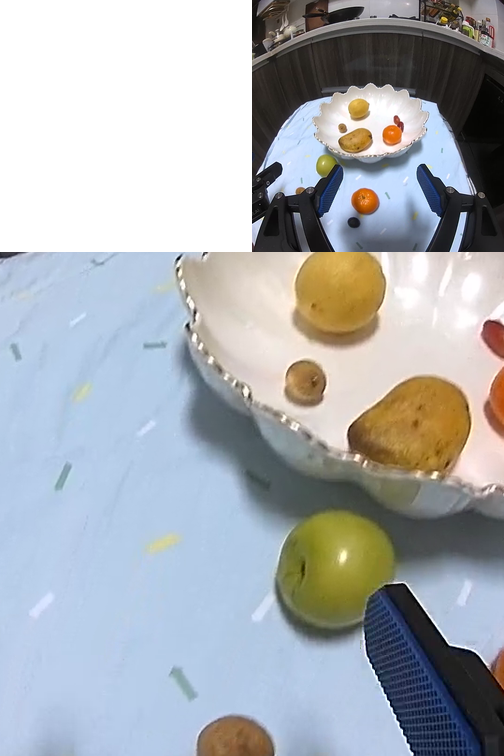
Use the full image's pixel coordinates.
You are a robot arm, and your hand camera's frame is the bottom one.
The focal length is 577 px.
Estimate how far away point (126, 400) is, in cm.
32.4
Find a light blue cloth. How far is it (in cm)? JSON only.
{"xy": [31, 456], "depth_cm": 29.6}
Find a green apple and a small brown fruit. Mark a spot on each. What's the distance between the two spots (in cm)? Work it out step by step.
Green apple: pixel (335, 567), depth: about 20.8 cm
Small brown fruit: pixel (233, 749), depth: about 17.8 cm
Offset in the image plane: about 7.1 cm
Depth offset = 20.8 - 17.8 = 3.0 cm
Total distance = sqrt(offset in the image plane^2 + depth offset^2) = sqrt(7.1^2 + 3.0^2) = 7.7 cm
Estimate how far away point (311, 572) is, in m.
0.211
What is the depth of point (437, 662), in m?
0.083
